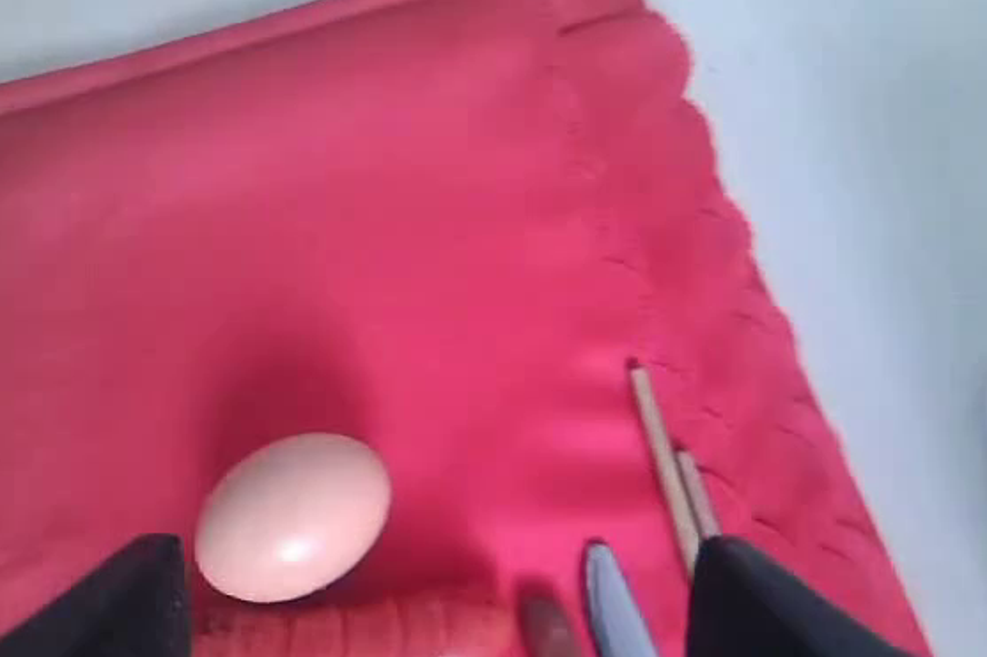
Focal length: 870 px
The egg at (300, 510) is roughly 5.7 cm across.
